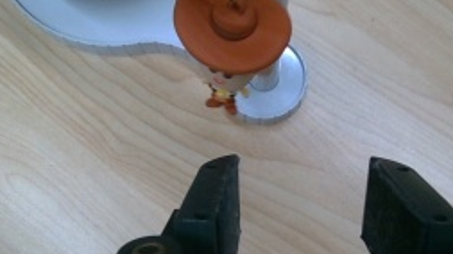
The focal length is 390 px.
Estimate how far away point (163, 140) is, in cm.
26.1
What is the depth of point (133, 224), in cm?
25.4
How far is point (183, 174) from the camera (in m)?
0.259
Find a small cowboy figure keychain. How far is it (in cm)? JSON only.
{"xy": [233, 27], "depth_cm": 14.0}
